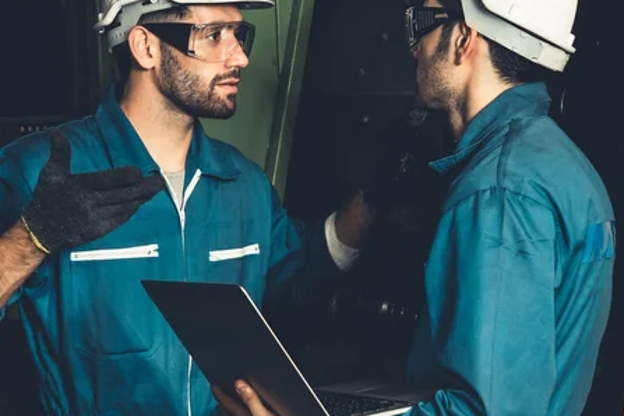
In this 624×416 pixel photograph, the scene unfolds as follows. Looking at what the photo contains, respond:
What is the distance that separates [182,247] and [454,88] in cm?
60

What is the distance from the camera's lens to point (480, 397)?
1.48m

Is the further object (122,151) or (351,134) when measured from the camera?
(351,134)

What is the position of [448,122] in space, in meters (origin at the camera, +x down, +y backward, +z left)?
(-0.14, -1.82, -0.22)

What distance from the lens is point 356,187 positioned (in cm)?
228

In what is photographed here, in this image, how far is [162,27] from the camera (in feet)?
6.93

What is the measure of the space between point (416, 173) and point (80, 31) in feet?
2.56

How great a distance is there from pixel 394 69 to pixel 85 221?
0.87 meters

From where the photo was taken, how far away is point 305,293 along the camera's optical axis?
225cm

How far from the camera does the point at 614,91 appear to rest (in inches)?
84.3

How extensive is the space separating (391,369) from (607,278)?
2.34 ft

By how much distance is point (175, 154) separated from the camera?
2125 millimetres

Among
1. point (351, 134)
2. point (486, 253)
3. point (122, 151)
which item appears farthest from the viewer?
point (351, 134)

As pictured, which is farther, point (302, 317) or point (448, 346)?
point (302, 317)

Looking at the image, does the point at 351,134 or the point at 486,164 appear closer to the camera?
the point at 486,164

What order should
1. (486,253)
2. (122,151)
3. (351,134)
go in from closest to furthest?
(486,253)
(122,151)
(351,134)

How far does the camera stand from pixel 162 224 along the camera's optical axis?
6.66ft

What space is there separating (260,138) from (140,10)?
490 millimetres

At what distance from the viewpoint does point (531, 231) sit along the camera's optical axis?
5.04 ft

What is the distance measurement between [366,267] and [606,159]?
1.72 ft

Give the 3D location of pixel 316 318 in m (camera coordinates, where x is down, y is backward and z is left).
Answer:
(0.23, -2.32, -0.01)

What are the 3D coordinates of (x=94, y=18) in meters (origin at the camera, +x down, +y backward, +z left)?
(-0.39, -2.32, 0.45)

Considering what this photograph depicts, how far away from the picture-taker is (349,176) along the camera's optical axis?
244 centimetres
